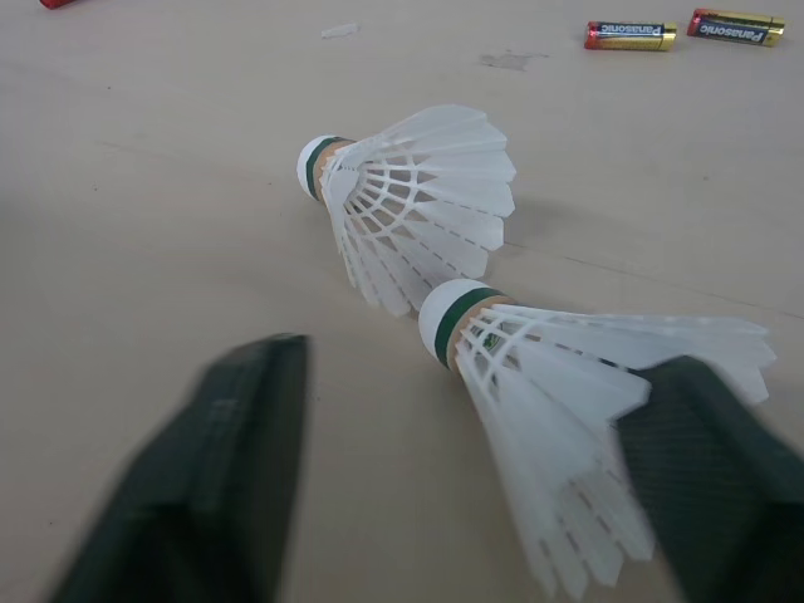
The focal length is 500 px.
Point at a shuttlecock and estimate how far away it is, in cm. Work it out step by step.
Position in the image: (417, 200)
Endpoints: (336, 239), (504, 153)
Size in the image = √((504 - 336)² + (239 - 153)²) = 189 px
Physical size ≈ 6.0 cm
Depth = focal length × physical size / size in the image = 500 × 6.0 / 189 = 15.9 cm
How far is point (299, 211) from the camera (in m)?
0.176
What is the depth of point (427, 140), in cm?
15.8
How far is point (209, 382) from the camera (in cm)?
7.0
